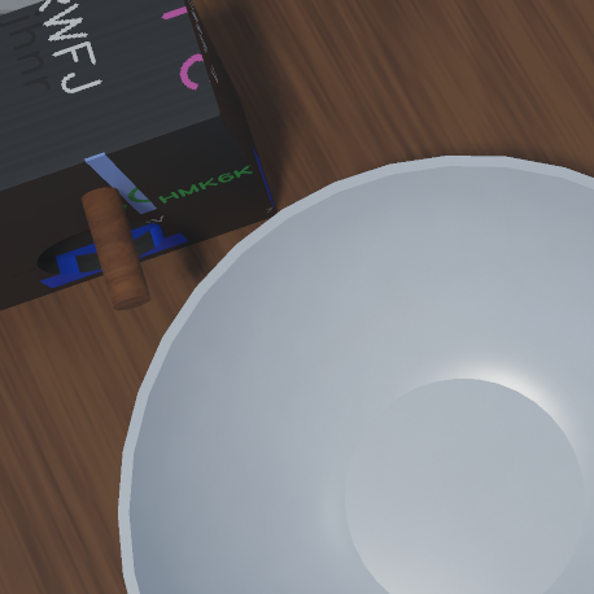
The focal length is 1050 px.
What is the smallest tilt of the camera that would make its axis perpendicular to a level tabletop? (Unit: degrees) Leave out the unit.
14
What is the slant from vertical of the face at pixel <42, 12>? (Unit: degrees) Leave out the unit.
90
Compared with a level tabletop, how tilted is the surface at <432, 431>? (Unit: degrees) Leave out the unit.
0
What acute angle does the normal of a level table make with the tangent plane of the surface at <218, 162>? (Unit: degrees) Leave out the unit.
0
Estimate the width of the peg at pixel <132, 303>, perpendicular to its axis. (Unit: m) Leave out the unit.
0.010
